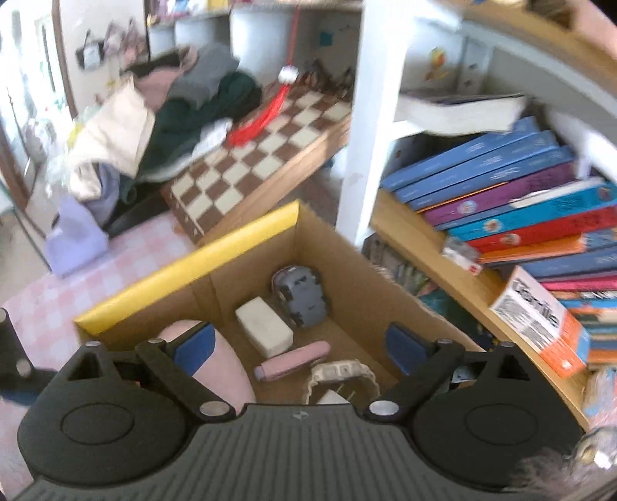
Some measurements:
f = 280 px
Measured from the camera, the white shelf post at (366, 127) is 27.1 centimeters away.
The distance between the lens and the cardboard box at (185, 270) is 20.7 centimeters.
Between the pink tube at (293, 360) and the wooden chessboard at (262, 154), the one that comes first in depth is the pink tube.
Of the red tassel at (262, 116) and the white block at (264, 328), the camera is farther from the red tassel.
The beige watch at (343, 372) lies at roughly 22.1 centimeters from the camera.
Of the pink checked cloth at (127, 262) and pixel (333, 305), the camera is closer to pixel (333, 305).
